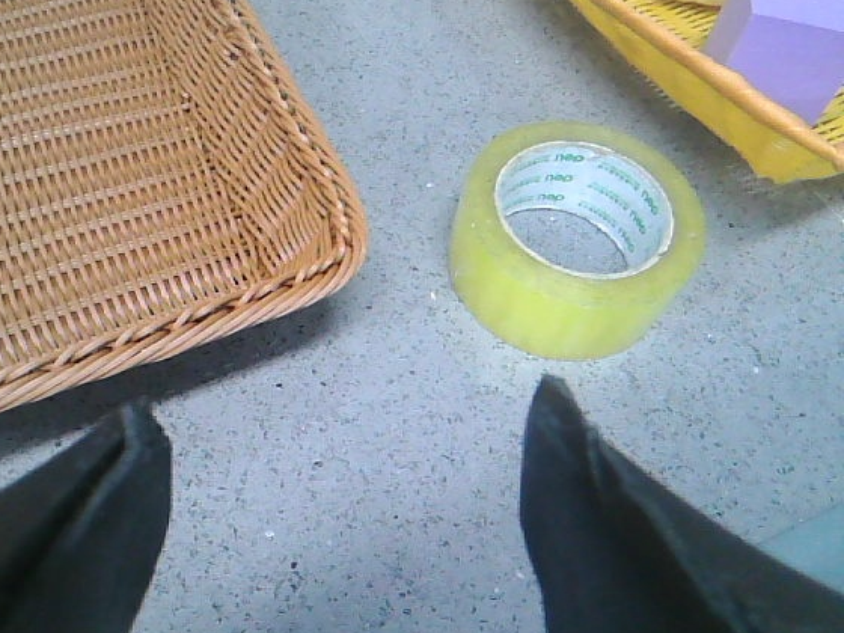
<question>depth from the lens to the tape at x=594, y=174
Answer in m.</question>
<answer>0.373 metres or so.</answer>
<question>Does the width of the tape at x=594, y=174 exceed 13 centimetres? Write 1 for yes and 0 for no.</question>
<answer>0</answer>
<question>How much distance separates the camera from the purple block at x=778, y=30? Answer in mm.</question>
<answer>The purple block at x=778, y=30 sits about 377 millimetres away.</answer>
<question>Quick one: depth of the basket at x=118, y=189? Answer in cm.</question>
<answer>Roughly 37.0 centimetres.</answer>
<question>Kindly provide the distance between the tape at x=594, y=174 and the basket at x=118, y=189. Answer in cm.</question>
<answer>Looks like 23.9 centimetres.</answer>
